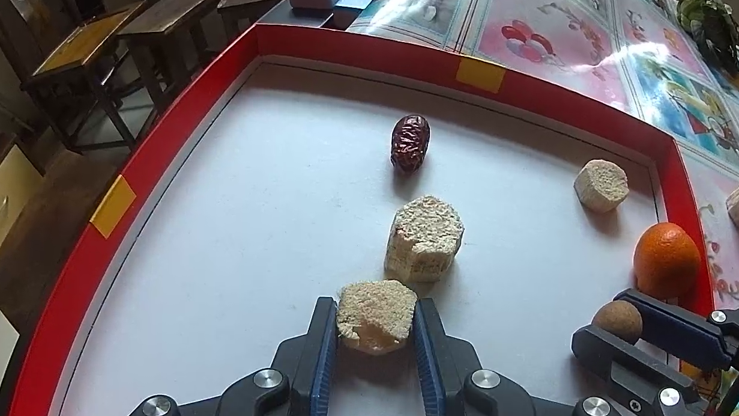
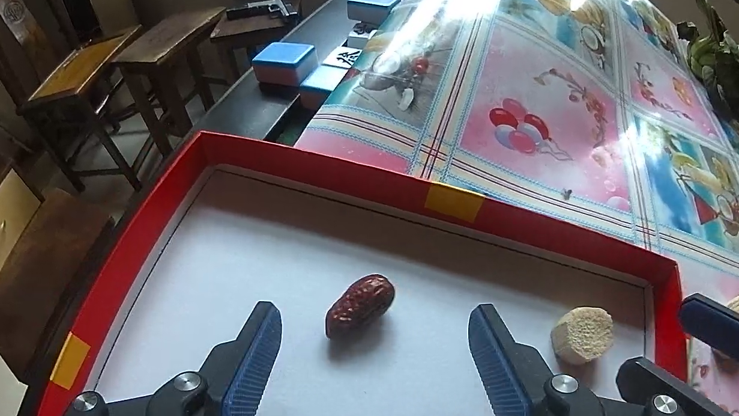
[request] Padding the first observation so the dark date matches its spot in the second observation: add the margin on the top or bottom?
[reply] top
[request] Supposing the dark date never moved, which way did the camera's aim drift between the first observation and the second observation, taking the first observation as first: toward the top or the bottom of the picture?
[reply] the top
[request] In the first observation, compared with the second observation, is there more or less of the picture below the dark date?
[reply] more
